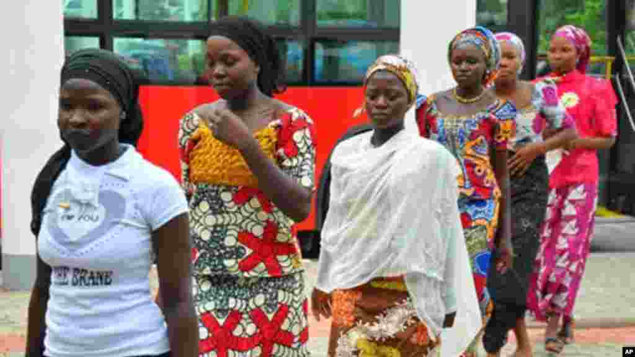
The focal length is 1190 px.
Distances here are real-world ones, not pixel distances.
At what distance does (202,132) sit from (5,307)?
15.7 feet

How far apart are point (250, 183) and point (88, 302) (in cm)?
129

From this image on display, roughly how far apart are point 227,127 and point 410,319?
1.14m

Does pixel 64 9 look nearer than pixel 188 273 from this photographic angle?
No

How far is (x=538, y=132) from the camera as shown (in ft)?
22.7

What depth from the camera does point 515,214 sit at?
699cm

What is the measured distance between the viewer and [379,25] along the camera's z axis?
10.3 m

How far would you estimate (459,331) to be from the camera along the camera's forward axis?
5.11 metres

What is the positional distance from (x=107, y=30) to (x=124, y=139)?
21.4ft

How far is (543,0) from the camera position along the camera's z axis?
12445 millimetres

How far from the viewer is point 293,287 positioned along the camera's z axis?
4430 millimetres

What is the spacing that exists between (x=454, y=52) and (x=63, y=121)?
3.17m

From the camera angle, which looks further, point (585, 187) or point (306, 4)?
point (306, 4)

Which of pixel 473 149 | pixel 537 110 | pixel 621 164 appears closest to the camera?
pixel 473 149

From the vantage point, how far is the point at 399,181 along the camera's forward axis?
4.58 metres

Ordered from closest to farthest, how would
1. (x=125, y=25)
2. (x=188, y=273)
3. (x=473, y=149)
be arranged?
(x=188, y=273), (x=473, y=149), (x=125, y=25)

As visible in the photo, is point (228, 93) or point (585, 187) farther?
point (585, 187)

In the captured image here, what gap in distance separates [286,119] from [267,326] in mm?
761

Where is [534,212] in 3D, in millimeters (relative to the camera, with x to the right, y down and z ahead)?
(1273, 202, 6996)

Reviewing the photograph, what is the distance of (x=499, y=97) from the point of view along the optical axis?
682 cm

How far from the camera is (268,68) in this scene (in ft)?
14.9

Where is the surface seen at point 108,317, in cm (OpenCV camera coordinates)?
(-54, 36, 308)

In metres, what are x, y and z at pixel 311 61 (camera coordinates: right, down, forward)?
(-0.05, -1.00, 10.23)
